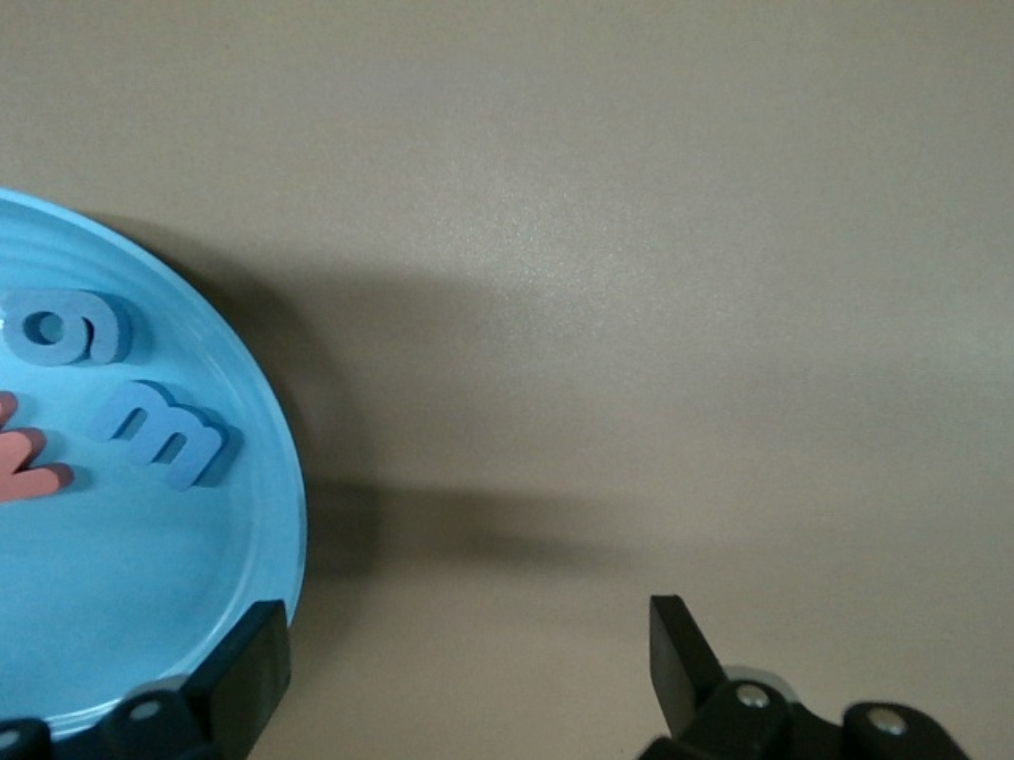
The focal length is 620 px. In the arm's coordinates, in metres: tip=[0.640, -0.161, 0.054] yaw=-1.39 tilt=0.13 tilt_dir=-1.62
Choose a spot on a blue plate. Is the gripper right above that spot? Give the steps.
Blue plate: pixel (160, 635)
Spot straight below the gripper: (459, 525)
Error right in the image ≈ -0.103 m
Error up in the image ≈ -0.030 m
Image right, in the arm's axes = (cos(yaw), sin(yaw)) = (cos(-1.39), sin(-1.39)) = (0.180, -0.984)
Image up, in the arm's axes = (-sin(yaw), cos(yaw)) = (0.984, 0.180)
Move = error right × image right + error up × image up = -0.103 × (0.180, -0.984) + (-0.030) × (0.984, 0.180) = (-0.048, 0.096) m
Target = tip + move = (0.640, -0.161) + (-0.048, 0.096) = (0.592, -0.065) m
Length of the move = √((-0.048)² + 0.096²) = 0.107 m
Lined up (within 0.02 m)? 0.107 ≥ 0.02, so no
